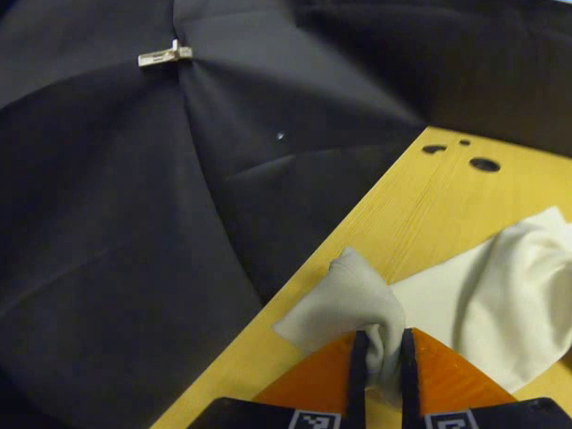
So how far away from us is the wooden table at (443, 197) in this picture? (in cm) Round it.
34 cm
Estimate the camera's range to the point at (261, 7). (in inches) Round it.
18 in
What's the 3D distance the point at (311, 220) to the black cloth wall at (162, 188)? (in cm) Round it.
34 cm
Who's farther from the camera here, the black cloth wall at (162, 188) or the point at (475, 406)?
The black cloth wall at (162, 188)
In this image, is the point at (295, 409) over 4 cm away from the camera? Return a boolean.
True
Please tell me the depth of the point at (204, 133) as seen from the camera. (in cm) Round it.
56 cm
